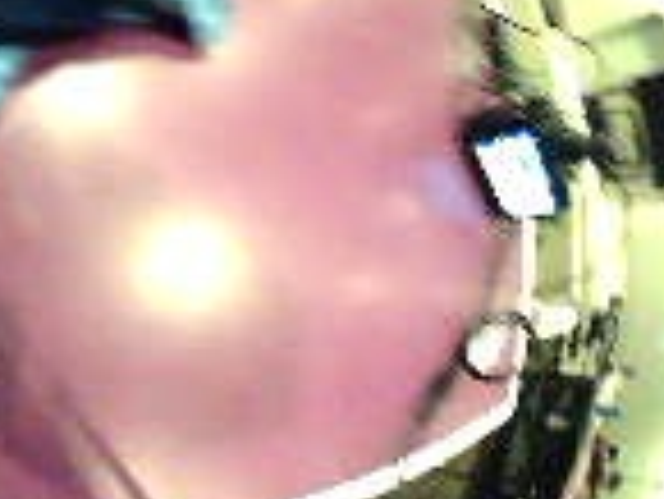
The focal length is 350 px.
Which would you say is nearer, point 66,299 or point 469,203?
point 66,299

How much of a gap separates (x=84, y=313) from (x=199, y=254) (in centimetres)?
8.0

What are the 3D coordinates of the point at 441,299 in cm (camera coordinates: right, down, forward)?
(11.6, 5.2, 38.2)

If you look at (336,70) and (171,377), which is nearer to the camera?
(171,377)

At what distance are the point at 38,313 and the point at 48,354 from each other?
0.083 feet

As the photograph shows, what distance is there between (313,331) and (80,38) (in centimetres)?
26.5

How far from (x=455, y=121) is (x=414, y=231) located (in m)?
0.163

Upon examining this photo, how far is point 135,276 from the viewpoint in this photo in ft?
0.607

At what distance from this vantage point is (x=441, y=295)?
382mm

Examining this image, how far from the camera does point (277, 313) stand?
0.250m

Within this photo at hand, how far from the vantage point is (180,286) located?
0.204m

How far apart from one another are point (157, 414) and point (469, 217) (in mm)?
376

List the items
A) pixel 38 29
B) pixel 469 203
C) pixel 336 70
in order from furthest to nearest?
pixel 469 203
pixel 336 70
pixel 38 29

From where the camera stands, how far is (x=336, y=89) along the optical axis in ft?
0.965

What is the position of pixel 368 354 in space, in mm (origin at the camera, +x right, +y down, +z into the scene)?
(34, 90, 311)

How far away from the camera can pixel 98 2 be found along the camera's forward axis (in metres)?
0.143

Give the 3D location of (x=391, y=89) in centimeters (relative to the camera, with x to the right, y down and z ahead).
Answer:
(6.6, -15.4, 34.2)

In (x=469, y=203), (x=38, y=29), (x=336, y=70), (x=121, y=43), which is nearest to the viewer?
(x=38, y=29)

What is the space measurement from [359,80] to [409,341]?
245 millimetres

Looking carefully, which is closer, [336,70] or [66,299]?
[66,299]

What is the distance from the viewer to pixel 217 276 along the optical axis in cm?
22.0

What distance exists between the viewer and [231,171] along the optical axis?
22.8 centimetres

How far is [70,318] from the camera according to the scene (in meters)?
0.160
